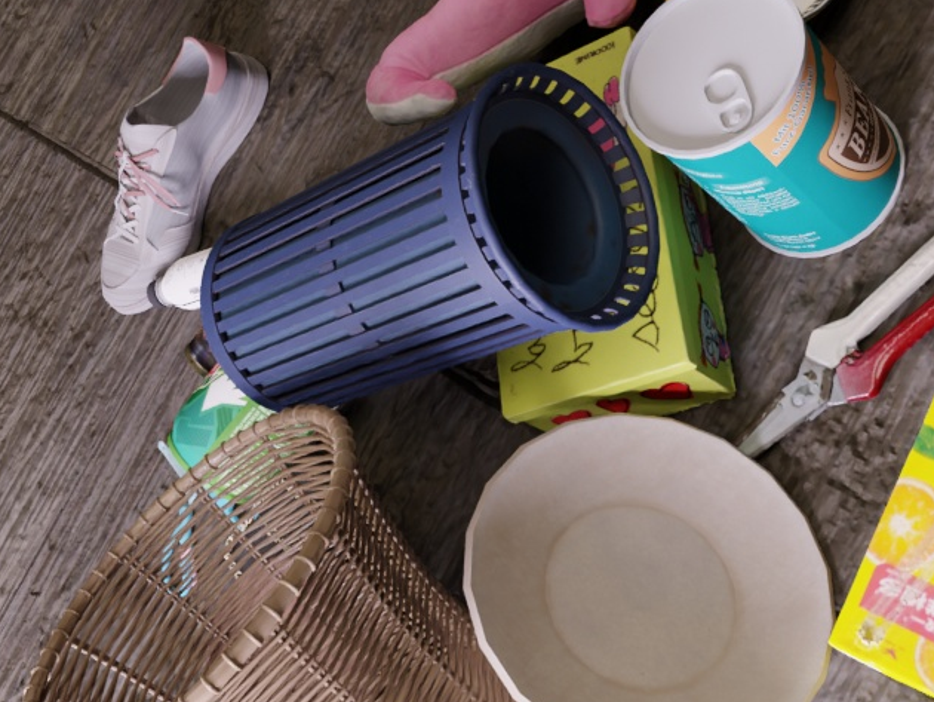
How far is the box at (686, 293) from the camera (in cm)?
81.2
